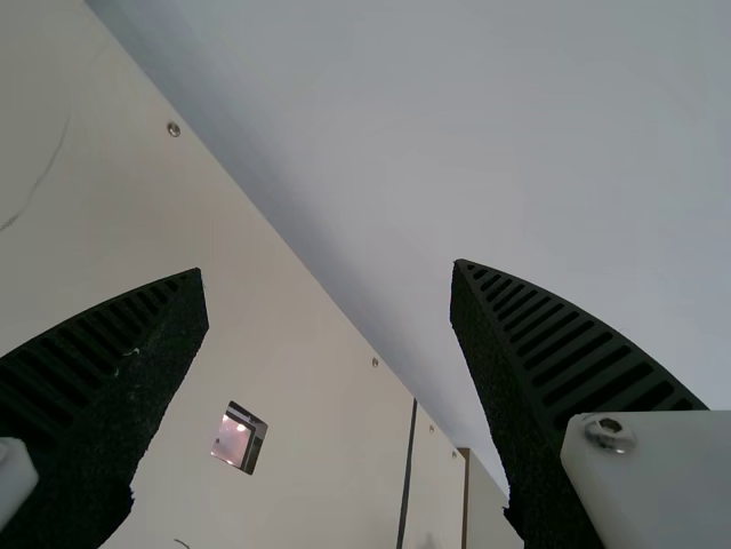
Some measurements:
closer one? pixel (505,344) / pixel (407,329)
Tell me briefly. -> Pixel (505,344) sits closer.
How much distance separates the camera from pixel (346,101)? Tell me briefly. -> Around 43.9 cm.
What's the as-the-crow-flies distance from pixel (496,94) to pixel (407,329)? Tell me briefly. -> 40.5 cm
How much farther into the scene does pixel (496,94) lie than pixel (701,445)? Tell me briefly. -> The gap is 34.9 cm.
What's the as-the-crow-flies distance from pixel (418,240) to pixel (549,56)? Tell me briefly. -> Around 25.5 cm, point to point.
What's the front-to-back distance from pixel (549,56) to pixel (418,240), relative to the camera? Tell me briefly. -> 18.6 cm.
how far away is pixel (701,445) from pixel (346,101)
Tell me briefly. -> Roughly 42.6 cm.
